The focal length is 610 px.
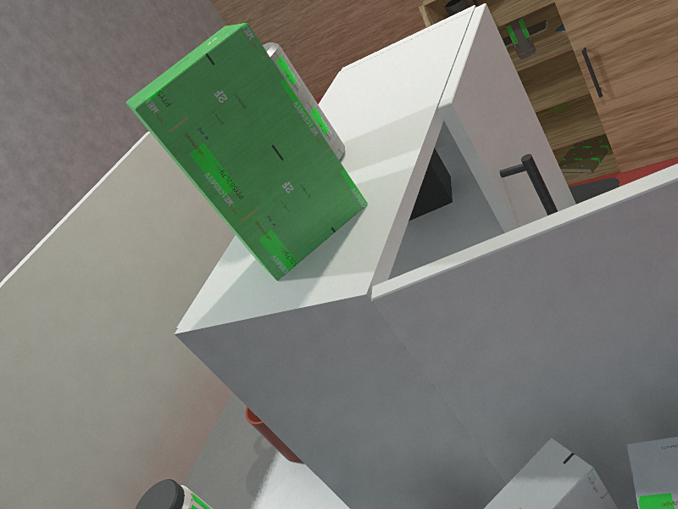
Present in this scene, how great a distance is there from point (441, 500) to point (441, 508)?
1.6cm

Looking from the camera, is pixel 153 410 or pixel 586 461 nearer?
pixel 586 461

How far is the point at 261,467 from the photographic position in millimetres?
818

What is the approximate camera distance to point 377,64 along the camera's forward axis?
2.457 feet

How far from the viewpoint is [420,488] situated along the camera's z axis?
559 millimetres

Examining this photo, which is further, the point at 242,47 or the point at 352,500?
the point at 352,500

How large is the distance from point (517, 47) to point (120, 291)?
143.8 cm

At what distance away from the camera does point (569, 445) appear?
18.06 inches

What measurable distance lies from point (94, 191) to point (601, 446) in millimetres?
799

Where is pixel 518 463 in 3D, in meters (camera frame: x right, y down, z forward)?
(0.141, 0.164, 0.478)

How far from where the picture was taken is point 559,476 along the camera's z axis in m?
0.40

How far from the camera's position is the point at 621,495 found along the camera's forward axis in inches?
19.30

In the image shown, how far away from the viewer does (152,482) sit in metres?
0.94

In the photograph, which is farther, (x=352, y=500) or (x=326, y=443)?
(x=352, y=500)

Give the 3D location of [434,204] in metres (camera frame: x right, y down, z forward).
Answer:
(0.113, -0.059, 0.724)

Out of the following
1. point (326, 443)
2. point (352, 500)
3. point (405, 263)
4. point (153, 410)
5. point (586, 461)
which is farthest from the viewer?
point (153, 410)

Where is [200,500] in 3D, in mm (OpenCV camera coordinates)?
(-160, 284, 705)

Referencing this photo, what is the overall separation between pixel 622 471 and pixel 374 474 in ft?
0.70

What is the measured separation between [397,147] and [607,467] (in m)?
0.31

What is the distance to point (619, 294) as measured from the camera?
36.9 centimetres

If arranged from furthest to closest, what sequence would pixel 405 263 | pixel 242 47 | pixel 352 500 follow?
1. pixel 405 263
2. pixel 352 500
3. pixel 242 47

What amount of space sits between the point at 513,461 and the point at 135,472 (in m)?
0.65

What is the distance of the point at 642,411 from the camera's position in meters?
0.43
